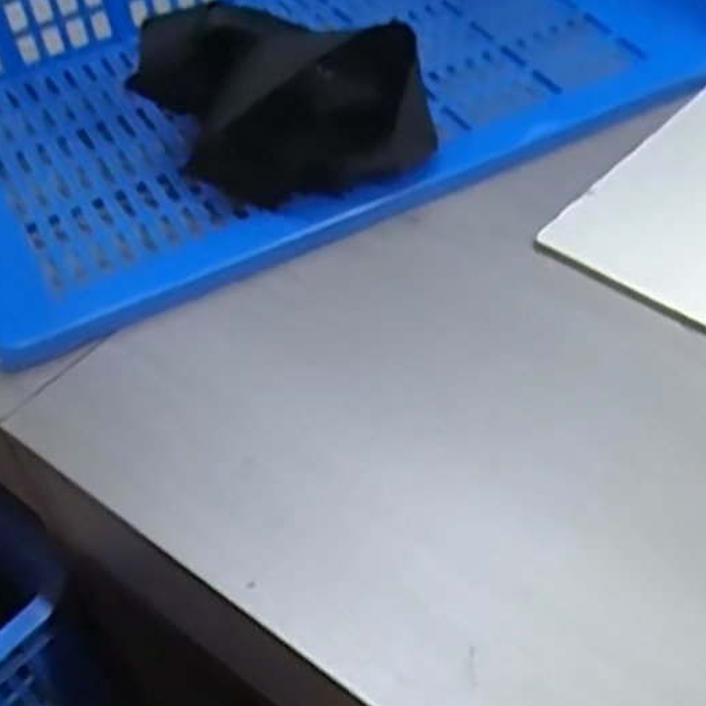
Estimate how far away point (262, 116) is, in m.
0.65
